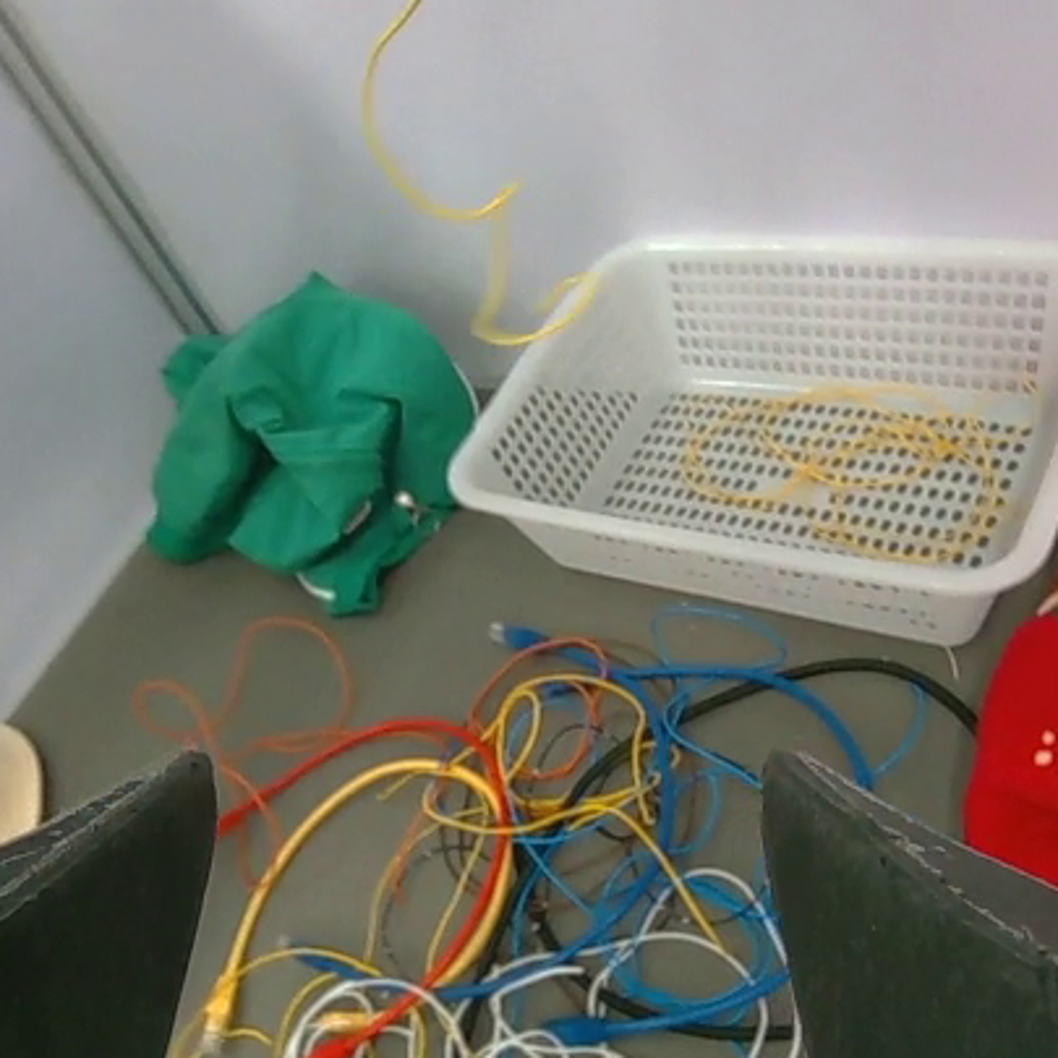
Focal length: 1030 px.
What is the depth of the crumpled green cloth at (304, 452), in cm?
75.7
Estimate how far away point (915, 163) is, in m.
0.607
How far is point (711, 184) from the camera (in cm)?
67.3
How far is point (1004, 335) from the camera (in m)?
0.629
